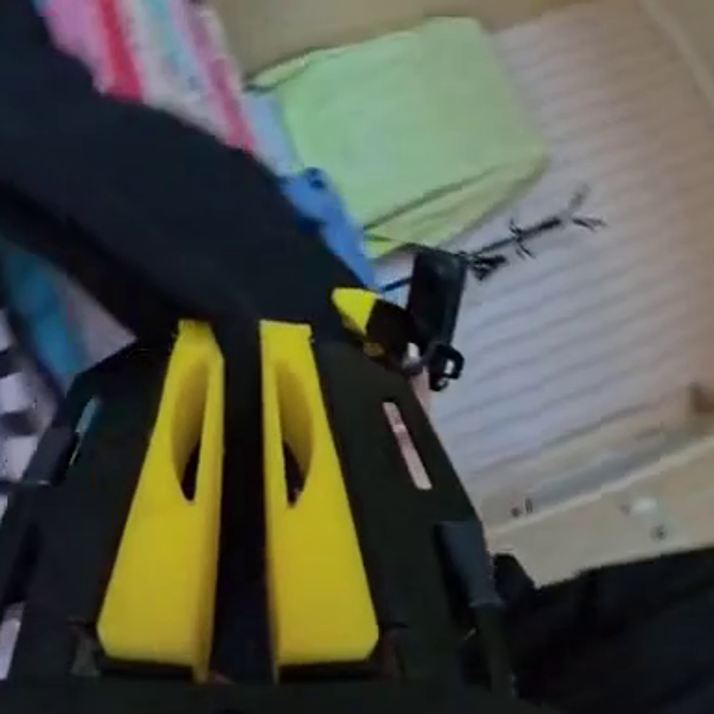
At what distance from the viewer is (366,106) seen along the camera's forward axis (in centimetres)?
201.0

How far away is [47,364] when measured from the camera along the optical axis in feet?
0.912

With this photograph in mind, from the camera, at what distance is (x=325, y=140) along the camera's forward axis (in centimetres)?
203.4

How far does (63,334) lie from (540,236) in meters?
2.214

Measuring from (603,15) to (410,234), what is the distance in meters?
1.516

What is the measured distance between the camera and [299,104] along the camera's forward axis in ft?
6.616

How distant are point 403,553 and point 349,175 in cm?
212.0

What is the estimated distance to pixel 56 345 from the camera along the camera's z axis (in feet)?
0.941

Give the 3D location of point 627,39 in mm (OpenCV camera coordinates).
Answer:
(1377, -1477, 2113)

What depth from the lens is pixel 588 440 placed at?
224.8cm

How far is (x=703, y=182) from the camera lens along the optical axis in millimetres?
2132

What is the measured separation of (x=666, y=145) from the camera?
7.018 feet

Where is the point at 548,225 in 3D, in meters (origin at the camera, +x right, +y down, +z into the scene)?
(0.848, -0.558, 2.203)

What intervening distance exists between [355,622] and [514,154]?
7.259ft

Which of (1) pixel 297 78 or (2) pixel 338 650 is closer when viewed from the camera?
(2) pixel 338 650

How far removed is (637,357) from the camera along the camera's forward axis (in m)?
2.207

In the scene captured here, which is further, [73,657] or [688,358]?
[688,358]

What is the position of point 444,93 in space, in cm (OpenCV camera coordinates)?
(39.0, -106.3, 199.5)

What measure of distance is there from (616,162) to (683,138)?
1.320ft

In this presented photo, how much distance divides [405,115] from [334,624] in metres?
2.199

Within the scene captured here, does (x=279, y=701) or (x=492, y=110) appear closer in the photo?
(x=279, y=701)
